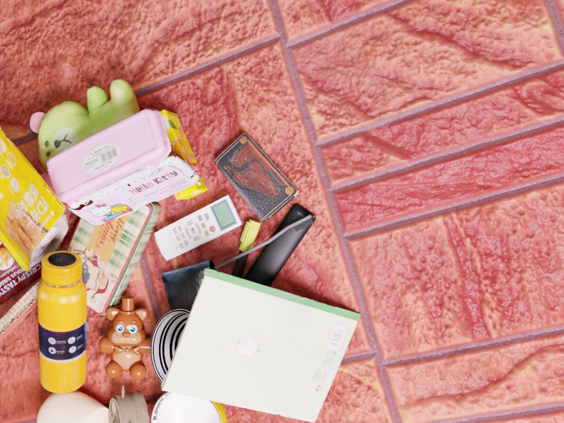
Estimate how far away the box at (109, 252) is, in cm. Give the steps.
Endpoints: (153, 202), (101, 314)
Real span ≈ 20.2 cm
Apparent span = √((153 − 101)² + (314 − 202)²) = 123 px
Focal length ≈ 580 px
Distance from the camera = focal length × real span ÷ apparent span = 580 × 20.2 ÷ 123 = 95.3 cm
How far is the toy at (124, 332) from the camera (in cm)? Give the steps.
Endpoints: (123, 296), (116, 377)
Real span ≈ 13.2 cm
Apparent span = √((123 − 116)² + (377 − 296)²) = 81 px
Distance from the camera = focal length × real span ÷ apparent span = 580 × 13.2 ÷ 81 = 94.5 cm
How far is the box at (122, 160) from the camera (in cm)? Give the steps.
Endpoints: (59, 200), (171, 144)
Real span ≈ 18.2 cm
Apparent span = √((171 − 59)² + (200 − 144)²) = 125 px
Distance from the camera = focal length × real span ÷ apparent span = 580 × 18.2 ÷ 125 = 84.4 cm
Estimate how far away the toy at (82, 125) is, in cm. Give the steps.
Endpoints: (38, 143), (131, 86)
Real span ≈ 17.5 cm
Apparent span = √((131 − 38)² + (143 − 86)²) = 109 px
Distance from the camera = focal length × real span ÷ apparent span = 580 × 17.5 ÷ 109 = 93.1 cm
